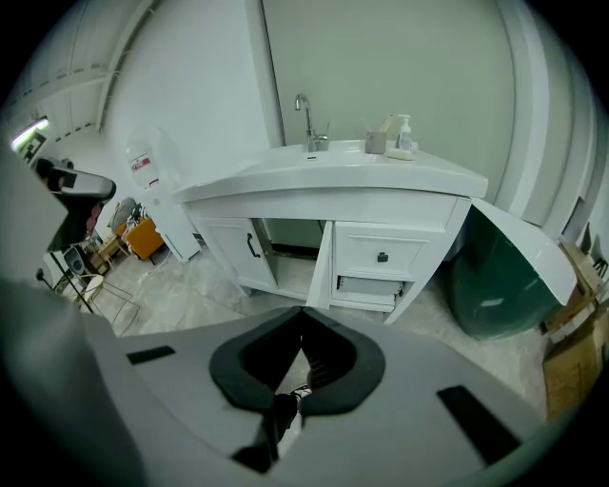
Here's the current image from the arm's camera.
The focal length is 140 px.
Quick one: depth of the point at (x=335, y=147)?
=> 63.5 cm
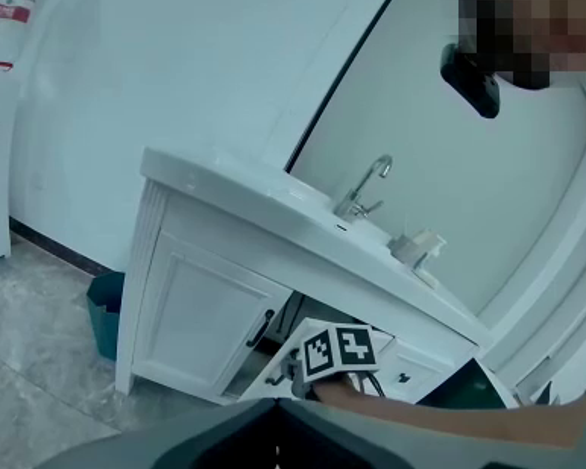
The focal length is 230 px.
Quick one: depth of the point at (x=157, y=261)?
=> 40.8 cm
